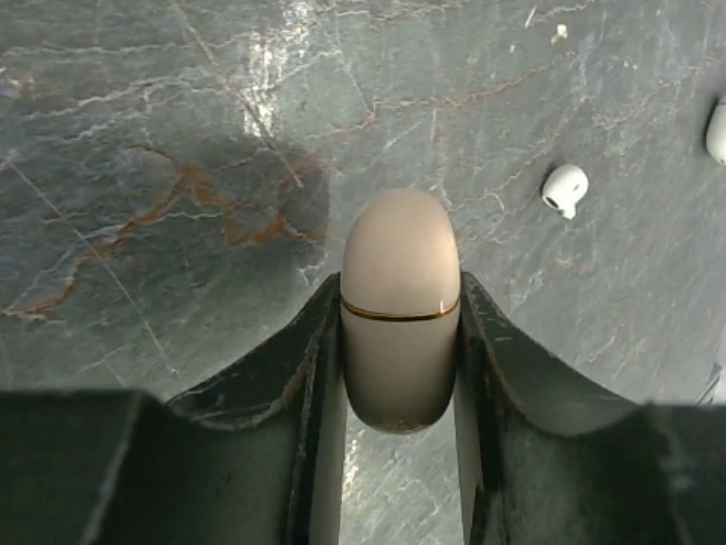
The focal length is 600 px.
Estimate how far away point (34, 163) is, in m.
0.099
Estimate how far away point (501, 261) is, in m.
0.229
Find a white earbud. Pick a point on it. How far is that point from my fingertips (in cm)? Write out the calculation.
Where the fingertips would meet: at (402, 287), depth ≈ 14.9 cm
White earbud: at (568, 184), depth ≈ 23.0 cm
Ahead = object depth − fingertip depth = 23.0 − 14.9 = 8.1 cm
Right of the fingertips ≈ 6.3 cm
Down from the fingertips ≈ -3.0 cm
Straight-line distance = √(ahead² + right² + down²) = √(8.1² + 6.3² + (-3.0)²) = 10.7 cm
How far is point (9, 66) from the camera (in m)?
0.092
